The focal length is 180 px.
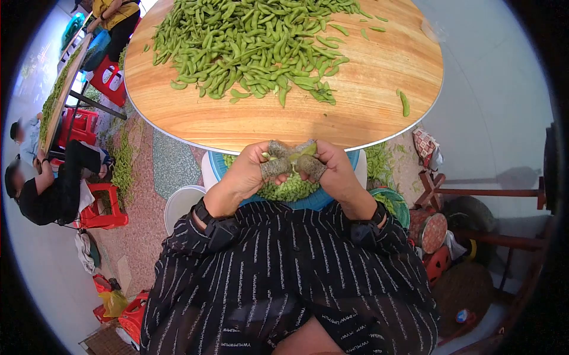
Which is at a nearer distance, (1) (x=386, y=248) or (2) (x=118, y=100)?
(1) (x=386, y=248)

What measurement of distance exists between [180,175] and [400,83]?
1.231m

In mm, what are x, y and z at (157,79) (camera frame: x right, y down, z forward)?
(-312, -228, 336)

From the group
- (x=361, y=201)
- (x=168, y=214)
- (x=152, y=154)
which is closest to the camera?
(x=361, y=201)

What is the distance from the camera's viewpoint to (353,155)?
0.456 m

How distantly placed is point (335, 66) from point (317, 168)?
23.7 cm

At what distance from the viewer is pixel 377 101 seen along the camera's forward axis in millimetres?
318

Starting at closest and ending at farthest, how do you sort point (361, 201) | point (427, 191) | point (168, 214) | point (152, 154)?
1. point (361, 201)
2. point (168, 214)
3. point (427, 191)
4. point (152, 154)

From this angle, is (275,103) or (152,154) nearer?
(275,103)

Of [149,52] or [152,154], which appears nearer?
[149,52]

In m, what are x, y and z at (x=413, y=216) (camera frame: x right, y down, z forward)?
(0.837, 0.299, 0.908)

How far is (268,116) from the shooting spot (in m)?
0.320

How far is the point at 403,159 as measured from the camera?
3.483ft

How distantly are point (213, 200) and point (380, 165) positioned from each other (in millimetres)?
1071

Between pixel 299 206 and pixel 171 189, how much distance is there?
38.97 inches

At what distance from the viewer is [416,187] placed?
3.389 ft

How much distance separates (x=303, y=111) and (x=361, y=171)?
31.2cm

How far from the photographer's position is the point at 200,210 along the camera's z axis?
0.876 feet

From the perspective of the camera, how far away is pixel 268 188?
554mm

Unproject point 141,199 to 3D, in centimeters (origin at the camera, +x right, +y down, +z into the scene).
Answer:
(-108.4, 22.7, 108.1)

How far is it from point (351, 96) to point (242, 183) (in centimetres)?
26.2

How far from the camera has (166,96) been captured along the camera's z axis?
0.327 meters

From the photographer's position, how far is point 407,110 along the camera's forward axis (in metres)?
0.306
